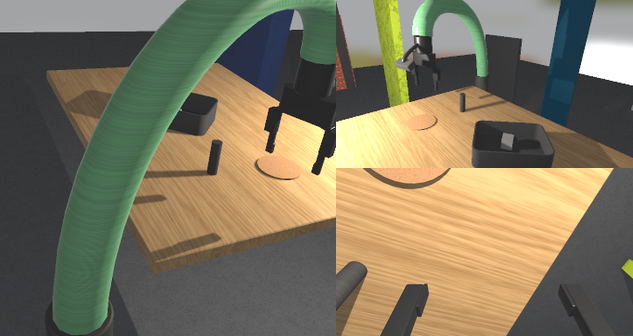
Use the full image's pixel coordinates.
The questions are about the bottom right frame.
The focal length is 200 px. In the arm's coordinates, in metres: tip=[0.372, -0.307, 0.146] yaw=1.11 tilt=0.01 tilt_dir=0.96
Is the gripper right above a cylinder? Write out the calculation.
Cylinder: at (348, 280)
Going straight down, the gripper lands at: (488, 235)
Offset right in the image ≈ -0.144 m
Offset up in the image ≈ -0.037 m
Image right, in the arm's axes = (cos(yaw), sin(yaw)) = (cos(1.11), sin(1.11)) = (0.445, 0.896)
Image up, in the arm's axes = (-sin(yaw), cos(yaw)) = (-0.896, 0.445)
Move = offset right × image right + offset up × image up = -0.144 × (0.445, 0.896) + (-0.037) × (-0.896, 0.445) = (-0.031, -0.145) m
Target = tip + move = (0.372, -0.307) + (-0.031, -0.145) = (0.341, -0.452) m
Length of the move = √((-0.031)² + (-0.145)²) = 0.148 m
Lined up (within 0.02 m)? 0.148 ≥ 0.02, so no
